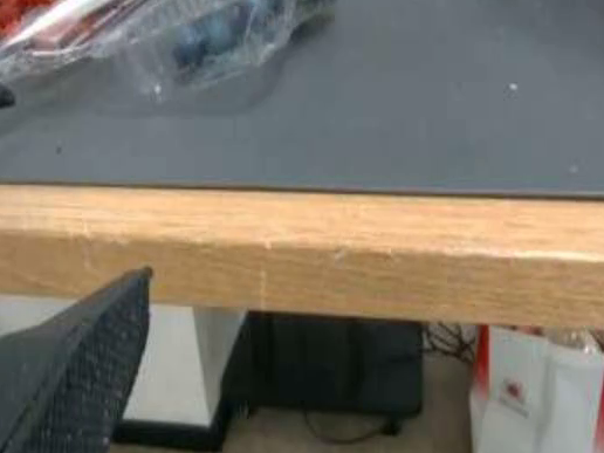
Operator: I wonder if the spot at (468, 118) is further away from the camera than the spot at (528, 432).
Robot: no
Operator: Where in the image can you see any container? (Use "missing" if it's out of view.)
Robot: (206, 13)
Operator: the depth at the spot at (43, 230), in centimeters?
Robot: 21.9 cm
